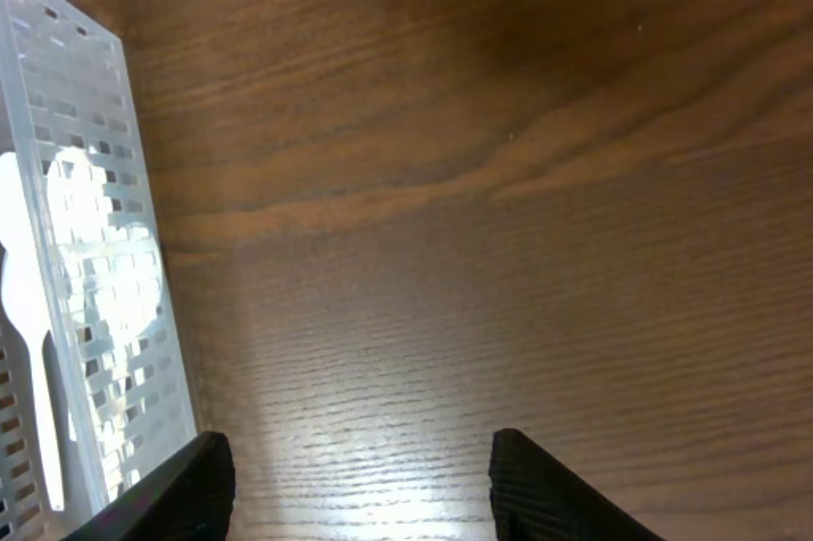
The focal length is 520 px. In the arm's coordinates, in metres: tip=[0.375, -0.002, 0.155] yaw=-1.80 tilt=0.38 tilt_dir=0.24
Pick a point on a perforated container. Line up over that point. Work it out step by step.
Perforated container: at (10, 86)
Spot straight below the gripper: (414, 323)
Offset right in the picture ≈ -0.151 m
Offset up in the picture ≈ 0.101 m
Picture right, in the arm's axes = (cos(yaw), sin(yaw)) = (cos(-1.80), sin(-1.80)) = (-0.227, -0.974)
Picture up, in the arm's axes = (-sin(yaw), cos(yaw)) = (0.974, -0.227)
Move = offset right × picture right + offset up × picture up = -0.151 × (-0.227, -0.974) + 0.101 × (0.974, -0.227) = (0.133, 0.124) m
Target = tip + move = (0.375, -0.002) + (0.133, 0.124) = (0.508, 0.122) m
Distance to move = √(0.133² + 0.124²) = 0.182 m
Lined up to begin with (within 0.02 m)? 0.182 ≥ 0.02, so no
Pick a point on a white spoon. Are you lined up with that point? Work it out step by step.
White spoon: at (24, 295)
Spot straight below the gripper: (414, 323)
Offset right in the picture ≈ -0.220 m
Offset up in the picture ≈ 0.009 m
Picture right, in the arm's axes = (cos(yaw), sin(yaw)) = (cos(-1.80), sin(-1.80)) = (-0.227, -0.974)
Picture up, in the arm's axes = (-sin(yaw), cos(yaw)) = (0.974, -0.227)
Move = offset right × picture right + offset up × picture up = -0.220 × (-0.227, -0.974) + 0.009 × (0.974, -0.227) = (0.059, 0.212) m
Target = tip + move = (0.375, -0.002) + (0.059, 0.212) = (0.434, 0.210) m
Distance to move = √(0.059² + 0.212²) = 0.220 m
Lined up (within 0.02 m)? 0.220 ≥ 0.02, so no
